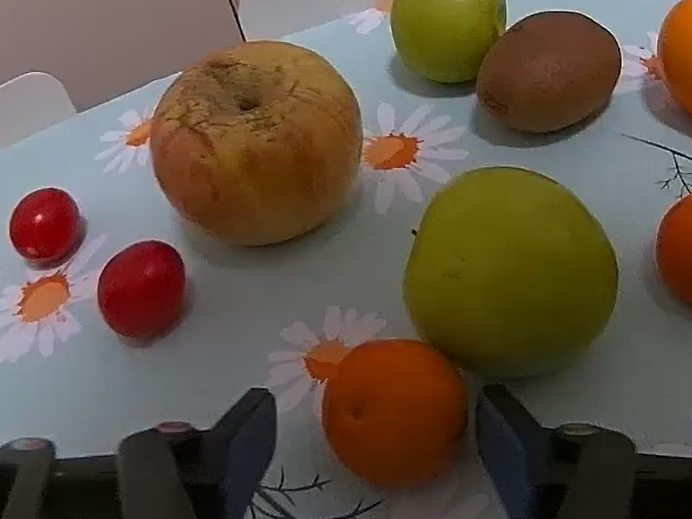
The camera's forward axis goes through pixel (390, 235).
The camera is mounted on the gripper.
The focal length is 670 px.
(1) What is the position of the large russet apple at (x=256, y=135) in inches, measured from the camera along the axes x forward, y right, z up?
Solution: (7.9, -1.5, 1.4)
